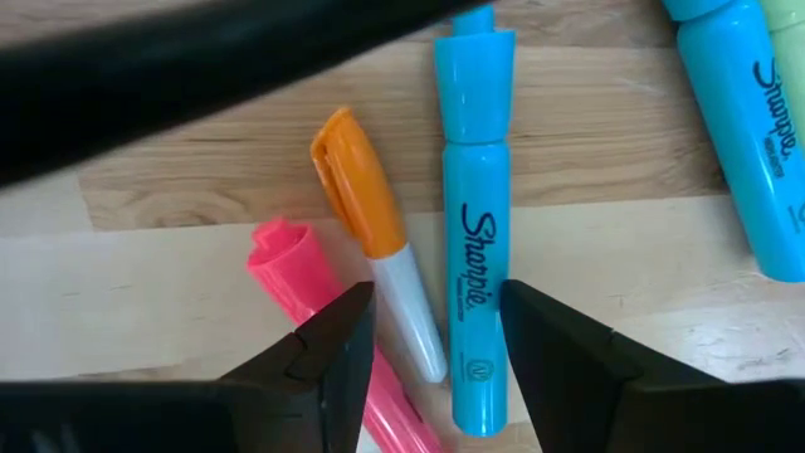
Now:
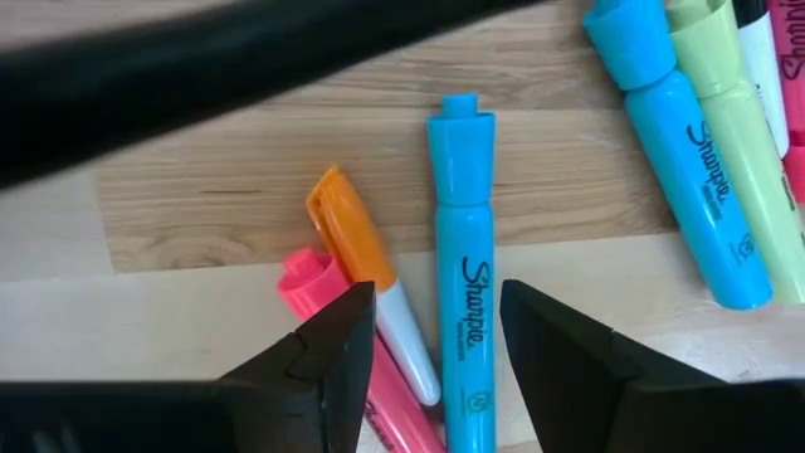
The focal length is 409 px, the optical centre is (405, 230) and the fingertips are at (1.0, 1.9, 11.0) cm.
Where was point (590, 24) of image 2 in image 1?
out of view
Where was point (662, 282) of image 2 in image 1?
[701, 250]
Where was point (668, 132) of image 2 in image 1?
[729, 72]
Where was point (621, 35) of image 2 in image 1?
out of view
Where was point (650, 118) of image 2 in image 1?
[708, 55]
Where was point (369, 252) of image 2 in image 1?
[376, 208]
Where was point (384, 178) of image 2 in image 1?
[394, 124]
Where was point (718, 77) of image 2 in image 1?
[795, 4]
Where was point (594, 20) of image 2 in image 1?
out of view
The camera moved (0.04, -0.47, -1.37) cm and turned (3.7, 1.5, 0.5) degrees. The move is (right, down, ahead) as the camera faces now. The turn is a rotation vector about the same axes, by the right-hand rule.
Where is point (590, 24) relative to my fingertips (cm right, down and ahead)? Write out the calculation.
Same point in image 1: out of view, so can't triangulate
Depth by eye: about 10.9 cm
Right of the camera = (x - centre x) * depth / focal length = (590 - 405) * 10.9 / 409 = 4.9 cm
Down from the camera = (y - centre y) * depth / focal length = (24 - 230) * 10.9 / 409 = -5.5 cm
Offset = (right, down, depth) - fingertips = (4.9, -5.5, 10.9) - (1.0, 1.9, 11.0) = (3.9, -7.4, -0.1) cm
Between the fingers? no
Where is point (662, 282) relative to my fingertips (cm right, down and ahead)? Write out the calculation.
Same point in image 1: (701, 250)
Lens distortion: small
With the camera's turn undone = (701, 250) rotated by (-3.7, -1.5, -0.5) degrees = (687, 273)
Parallax in x = 687 - 662 = 25 px
Pixels from centre = 687 - 405 = 282 px
Depth = (focal length * move right - pixels from centre * move ahead) / parallax = (409 * 0.04 - 282 * (-1.37)) / 25 = (16.36 - (-386.34)) / 25 = 402.7 / 25 = 16.1 cm
Right of the camera = (x - centre x) * depth / focal length = (662 - 405) * 16.1 / 409 = 10.1 cm
Down from the camera = (y - centre y) * depth / focal length = (282 - 230) * 16.1 / 409 = 2.0 cm
Offset = (right, down, depth) - fingertips = (10.1, 2.0, 16.1) - (1.0, 1.9, 11.0) = (9.1, 0.1, 5.1) cm
Between the fingers? no
